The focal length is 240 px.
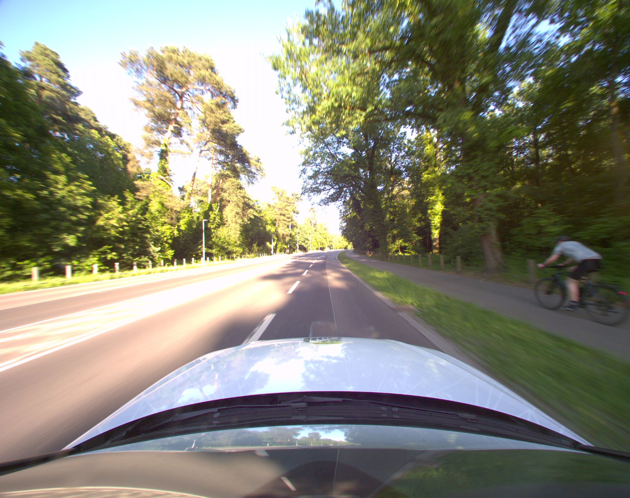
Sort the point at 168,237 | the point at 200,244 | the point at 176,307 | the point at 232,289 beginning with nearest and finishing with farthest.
the point at 176,307 < the point at 232,289 < the point at 168,237 < the point at 200,244

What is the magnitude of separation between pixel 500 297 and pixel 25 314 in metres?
12.5

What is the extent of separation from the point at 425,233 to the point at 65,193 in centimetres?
3788

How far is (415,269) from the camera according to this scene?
15073 millimetres

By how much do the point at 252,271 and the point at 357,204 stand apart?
32466mm

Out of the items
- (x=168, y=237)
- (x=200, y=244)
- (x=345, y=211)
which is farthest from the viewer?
(x=345, y=211)

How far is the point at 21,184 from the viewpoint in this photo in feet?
47.9

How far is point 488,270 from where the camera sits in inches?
399

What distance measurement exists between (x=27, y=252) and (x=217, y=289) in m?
13.1

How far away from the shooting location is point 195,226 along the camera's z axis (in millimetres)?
34968

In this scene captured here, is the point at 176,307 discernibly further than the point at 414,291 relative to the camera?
No

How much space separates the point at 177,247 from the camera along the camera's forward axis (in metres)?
27.6

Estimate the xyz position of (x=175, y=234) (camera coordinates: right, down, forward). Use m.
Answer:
(-14.43, -1.33, 23.60)

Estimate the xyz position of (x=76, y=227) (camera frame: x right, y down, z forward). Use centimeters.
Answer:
(-1507, -121, 1461)

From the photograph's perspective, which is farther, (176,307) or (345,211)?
(345,211)

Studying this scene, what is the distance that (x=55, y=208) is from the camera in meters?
14.6

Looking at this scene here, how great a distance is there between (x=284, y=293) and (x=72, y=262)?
658 inches

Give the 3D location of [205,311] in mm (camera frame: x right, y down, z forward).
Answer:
(-2830, 1557, 5845)

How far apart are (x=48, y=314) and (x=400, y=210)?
30.9 meters

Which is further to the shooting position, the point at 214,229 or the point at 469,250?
the point at 214,229

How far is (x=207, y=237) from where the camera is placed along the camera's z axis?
33.1 metres

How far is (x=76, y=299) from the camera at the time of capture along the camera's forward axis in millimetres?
7697

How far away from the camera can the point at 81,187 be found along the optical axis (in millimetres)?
16978
